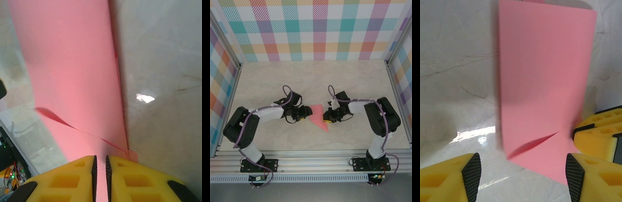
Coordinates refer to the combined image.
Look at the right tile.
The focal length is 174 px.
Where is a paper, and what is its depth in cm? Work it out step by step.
Position in the image: (543, 78)
Opposite edges: (526, 167), (548, 4)
Size in the image = sqrt((548 - 526)^2 + (167 - 4)^2) = 164 px
Actual size ≈ 13.0 cm
Distance from the camera = focal length * actual size / size in the image = 174 * 13.0 / 164 = 13.8 cm
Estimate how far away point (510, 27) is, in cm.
10.4
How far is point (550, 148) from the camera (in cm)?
16.3
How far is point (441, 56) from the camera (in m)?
0.09
